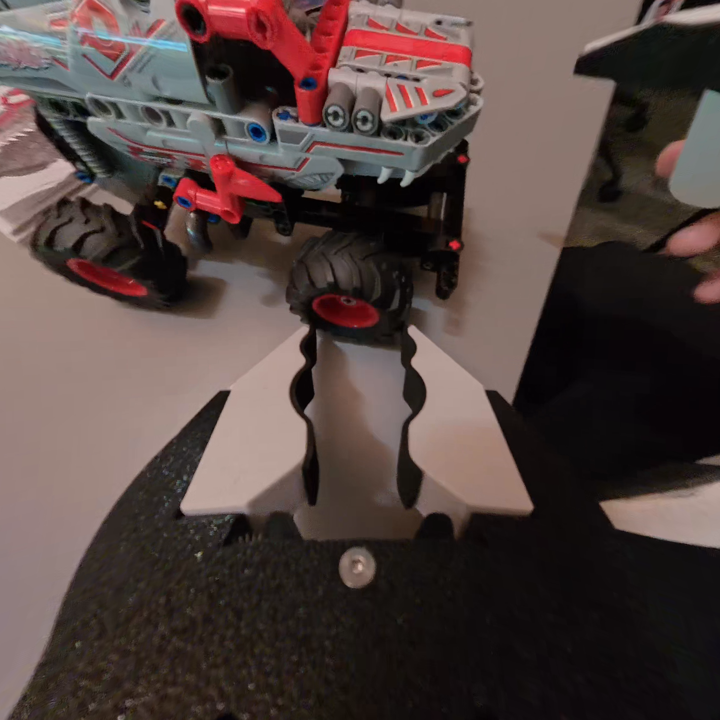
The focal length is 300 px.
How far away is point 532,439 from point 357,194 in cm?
11.0

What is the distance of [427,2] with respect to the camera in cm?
25.4

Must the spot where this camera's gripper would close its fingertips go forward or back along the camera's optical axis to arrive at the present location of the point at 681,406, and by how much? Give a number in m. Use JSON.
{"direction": "forward", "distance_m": 0.057}

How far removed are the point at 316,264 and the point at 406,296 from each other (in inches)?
1.52

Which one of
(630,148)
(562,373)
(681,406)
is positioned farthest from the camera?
(630,148)

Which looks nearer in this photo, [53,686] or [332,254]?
[53,686]

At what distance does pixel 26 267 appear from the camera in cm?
17.7

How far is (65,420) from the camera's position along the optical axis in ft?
0.495

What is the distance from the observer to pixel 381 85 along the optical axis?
83 mm

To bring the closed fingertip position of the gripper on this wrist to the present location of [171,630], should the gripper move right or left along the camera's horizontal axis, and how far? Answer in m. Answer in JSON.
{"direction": "left", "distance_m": 0.027}

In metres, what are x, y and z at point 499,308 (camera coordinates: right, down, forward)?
(0.079, -0.029, 0.171)

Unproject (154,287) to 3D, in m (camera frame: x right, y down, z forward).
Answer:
(-0.098, -0.035, 0.145)

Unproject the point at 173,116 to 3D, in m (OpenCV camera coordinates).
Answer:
(-0.059, -0.076, 0.095)

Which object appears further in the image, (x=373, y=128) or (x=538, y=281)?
(x=538, y=281)

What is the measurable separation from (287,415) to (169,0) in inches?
4.41

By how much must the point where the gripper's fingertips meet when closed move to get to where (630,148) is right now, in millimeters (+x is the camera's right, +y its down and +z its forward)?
(1063, -816, 1033)

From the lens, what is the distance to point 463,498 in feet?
0.212

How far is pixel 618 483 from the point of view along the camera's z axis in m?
0.099

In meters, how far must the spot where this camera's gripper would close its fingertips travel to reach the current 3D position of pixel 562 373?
0.209

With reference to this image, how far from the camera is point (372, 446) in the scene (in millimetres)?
148

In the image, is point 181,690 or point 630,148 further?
point 630,148

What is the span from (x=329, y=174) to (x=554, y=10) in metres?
0.319

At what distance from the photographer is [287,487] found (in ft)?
0.222

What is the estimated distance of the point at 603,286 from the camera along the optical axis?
0.292 metres

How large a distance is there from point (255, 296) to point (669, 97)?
2.059 m

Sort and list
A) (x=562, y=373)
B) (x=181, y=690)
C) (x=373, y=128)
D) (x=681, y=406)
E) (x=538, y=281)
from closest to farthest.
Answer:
(x=181, y=690) < (x=373, y=128) < (x=538, y=281) < (x=681, y=406) < (x=562, y=373)

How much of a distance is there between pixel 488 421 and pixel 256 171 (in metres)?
0.115
